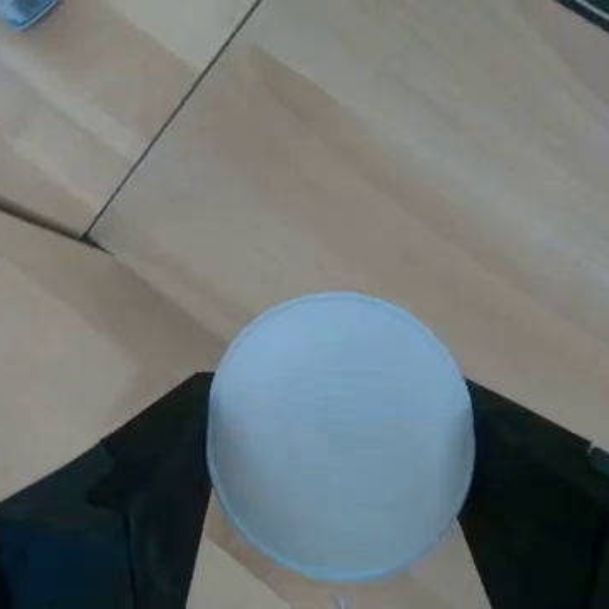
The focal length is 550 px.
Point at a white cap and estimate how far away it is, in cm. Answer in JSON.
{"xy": [339, 438], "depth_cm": 8.7}
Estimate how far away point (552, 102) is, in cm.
22.3
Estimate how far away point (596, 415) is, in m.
0.212
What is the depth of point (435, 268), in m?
0.224
